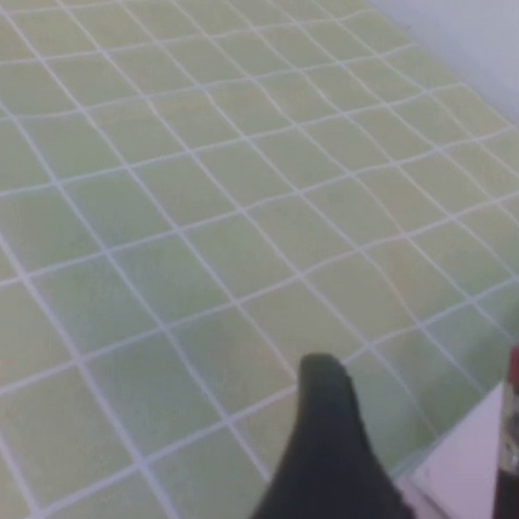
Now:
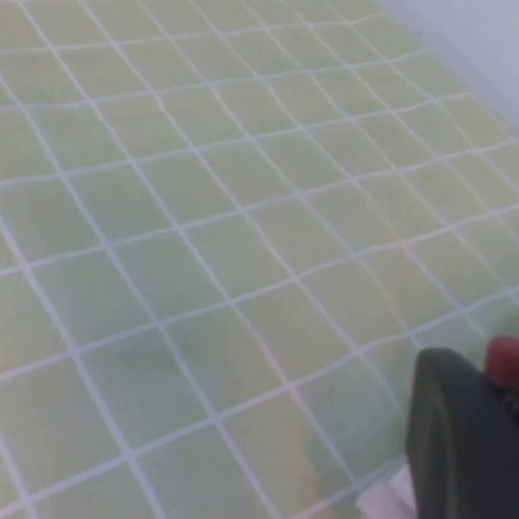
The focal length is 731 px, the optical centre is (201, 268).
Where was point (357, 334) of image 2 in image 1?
[366, 328]
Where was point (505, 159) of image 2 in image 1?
[503, 147]
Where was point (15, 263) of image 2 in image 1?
[14, 274]
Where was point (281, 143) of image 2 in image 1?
[277, 142]
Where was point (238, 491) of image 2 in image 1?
[255, 494]
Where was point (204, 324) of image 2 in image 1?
[210, 326]
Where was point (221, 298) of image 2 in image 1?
[226, 299]
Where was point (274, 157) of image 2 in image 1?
[271, 155]
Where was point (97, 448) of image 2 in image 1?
[108, 457]
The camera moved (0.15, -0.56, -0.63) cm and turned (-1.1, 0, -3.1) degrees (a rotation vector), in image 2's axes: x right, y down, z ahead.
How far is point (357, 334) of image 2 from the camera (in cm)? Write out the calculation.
Match in image 1: (366, 328)
Lens distortion: small
With the camera's turn undone = (366, 328) rotated by (1.1, 0, 3.1) degrees = (363, 323)
Disparity in y = 323 - 334 = -11 px
Pixels from centre = 323 - 268 = 55 px
Depth = (focal length * move down - pixels from centre * move ahead) / disparity = (731 * (-0.56) - 55 * (-0.63)) / (-11) = (-409.36 - (-34.65)) / (-11) = -374.71 / (-11) = 34.1 cm
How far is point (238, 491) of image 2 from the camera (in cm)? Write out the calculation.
Match in image 1: (255, 494)
Lens distortion: small
With the camera's turn undone = (255, 494) rotated by (1.1, 0, 3.1) degrees = (243, 481)
Disparity in y = 481 - 491 = -10 px
Pixels from centre = 481 - 268 = 213 px
Depth = (focal length * move down - pixels from centre * move ahead) / disparity = (731 * (-0.56) - 213 * (-0.63)) / (-10) = (-409.36 - (-134.19)) / (-10) = -275.17 / (-10) = 27.5 cm
